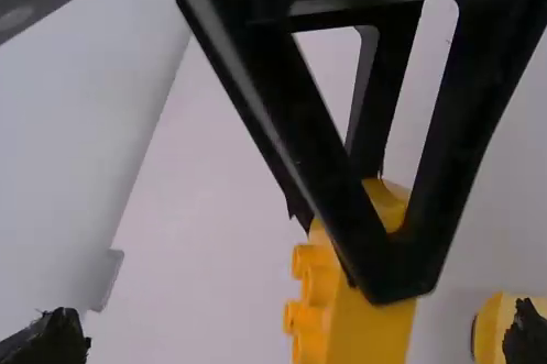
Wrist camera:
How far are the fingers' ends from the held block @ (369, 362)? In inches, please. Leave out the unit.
0.7
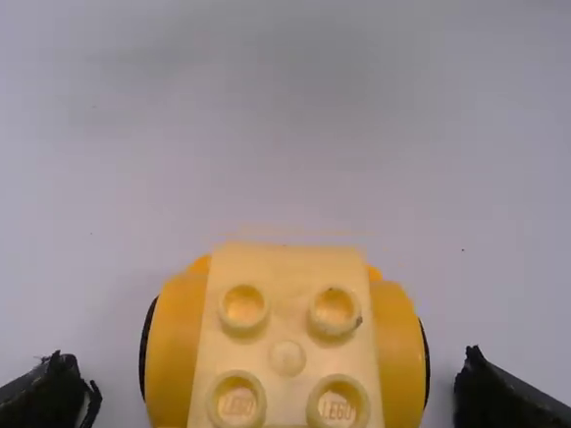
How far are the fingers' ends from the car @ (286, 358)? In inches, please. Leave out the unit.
1.2
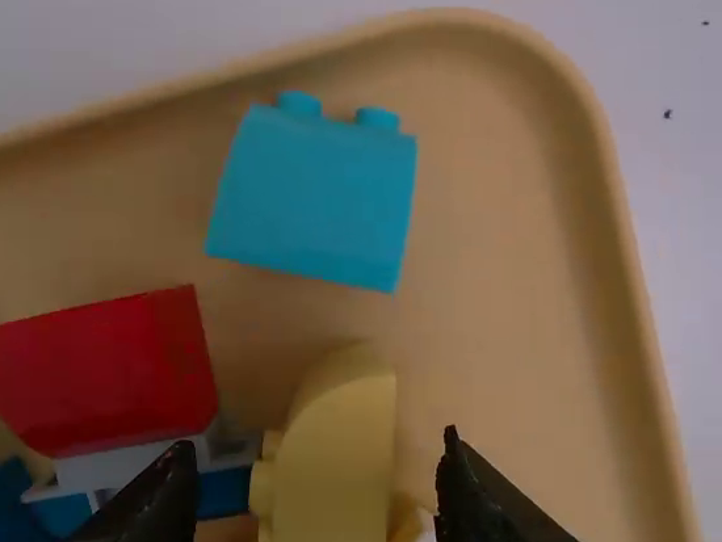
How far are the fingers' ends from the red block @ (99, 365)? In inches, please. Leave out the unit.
1.7
